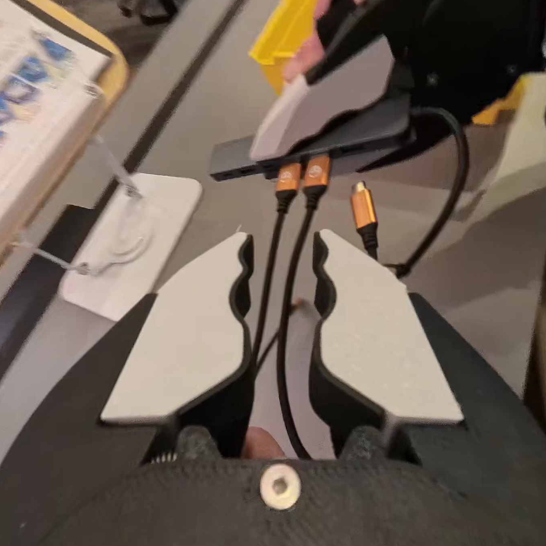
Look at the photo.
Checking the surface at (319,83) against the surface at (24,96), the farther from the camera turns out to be the surface at (24,96).
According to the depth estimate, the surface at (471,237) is 31.0 centimeters from the camera.
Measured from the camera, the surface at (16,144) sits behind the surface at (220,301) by 23.3 centimeters.
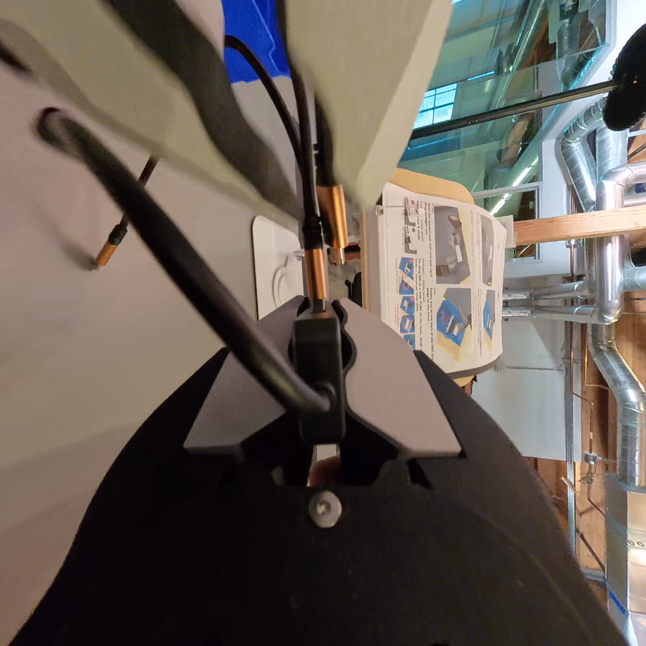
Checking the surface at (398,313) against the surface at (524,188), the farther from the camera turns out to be the surface at (524,188).
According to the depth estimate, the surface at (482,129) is 462.4 centimeters from the camera.
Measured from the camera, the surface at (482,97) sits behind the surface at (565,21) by 129.8 centimeters.
